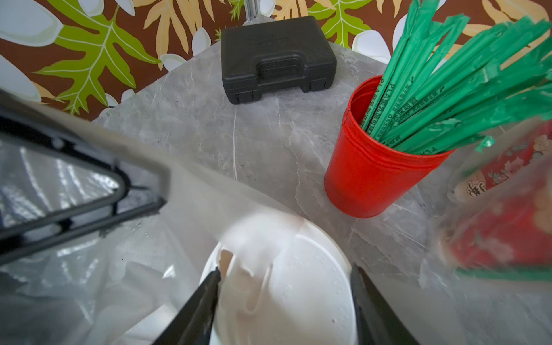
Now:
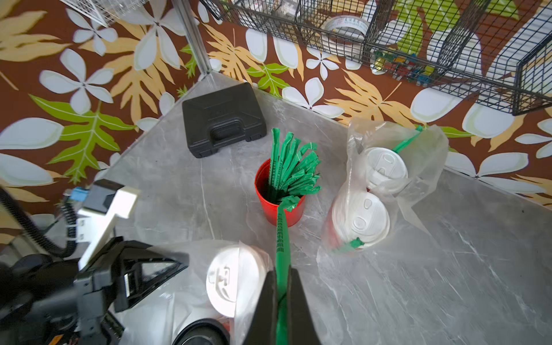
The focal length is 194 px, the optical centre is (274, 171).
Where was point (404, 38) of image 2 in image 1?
out of view
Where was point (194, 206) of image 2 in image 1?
[219, 164]
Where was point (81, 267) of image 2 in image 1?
out of view
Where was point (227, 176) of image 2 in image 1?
[270, 132]
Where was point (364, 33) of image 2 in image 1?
out of view
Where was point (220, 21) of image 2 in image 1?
out of view
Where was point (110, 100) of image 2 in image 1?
[132, 11]
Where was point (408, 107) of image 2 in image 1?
out of view
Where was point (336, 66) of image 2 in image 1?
out of view
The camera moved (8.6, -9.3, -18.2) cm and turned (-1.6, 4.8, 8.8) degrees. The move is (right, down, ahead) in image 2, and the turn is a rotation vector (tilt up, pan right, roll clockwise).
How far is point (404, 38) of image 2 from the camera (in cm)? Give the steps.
In image 1: out of view, so can't triangulate
Depth ≈ 38.9 cm
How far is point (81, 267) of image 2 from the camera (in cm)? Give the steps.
In image 1: out of view, so can't triangulate
Depth ≈ 21.0 cm
